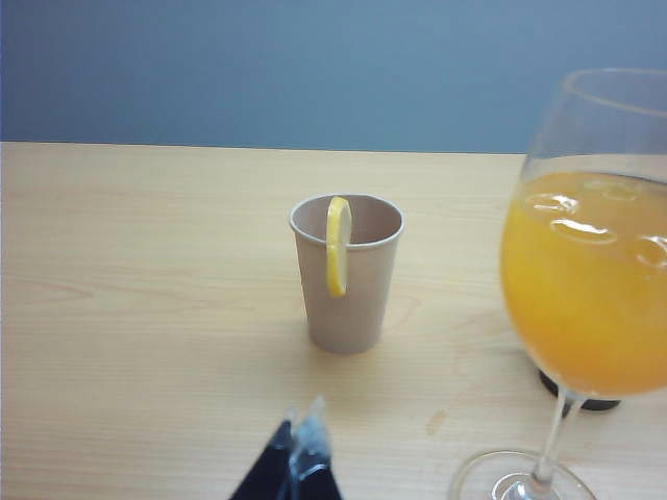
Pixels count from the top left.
farther item, the spot at pixel (331,85) vs the spot at pixel (434,367): spot at pixel (331,85)
the spot at pixel (648,49) depth (from camera) (cm): 62
the spot at pixel (577,49) depth value (cm): 62
d(the spot at pixel (599,324), the spot at pixel (648,49)) (cm): 65
